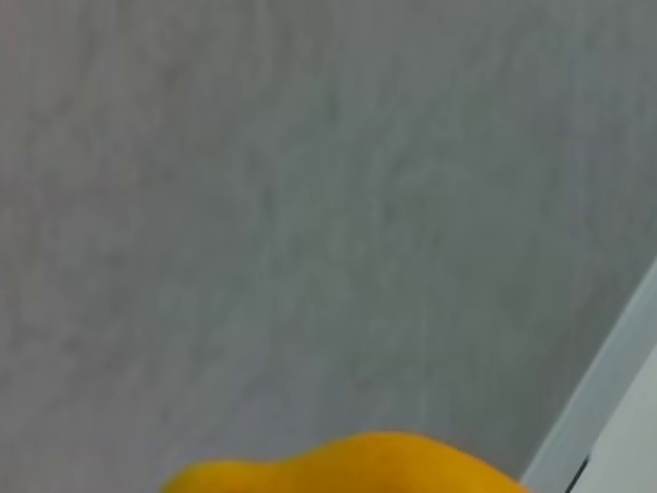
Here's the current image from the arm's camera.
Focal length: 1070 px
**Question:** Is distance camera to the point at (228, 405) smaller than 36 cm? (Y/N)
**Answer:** N.

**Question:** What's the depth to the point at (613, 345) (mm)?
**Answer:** 841 mm.

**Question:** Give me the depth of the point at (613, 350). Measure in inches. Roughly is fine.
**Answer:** 33 in.

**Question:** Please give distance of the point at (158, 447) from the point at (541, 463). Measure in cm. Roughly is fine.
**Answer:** 36 cm.

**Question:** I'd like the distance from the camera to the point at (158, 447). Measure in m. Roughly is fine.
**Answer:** 0.60 m.

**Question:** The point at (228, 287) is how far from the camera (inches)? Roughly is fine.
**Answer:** 23 in.

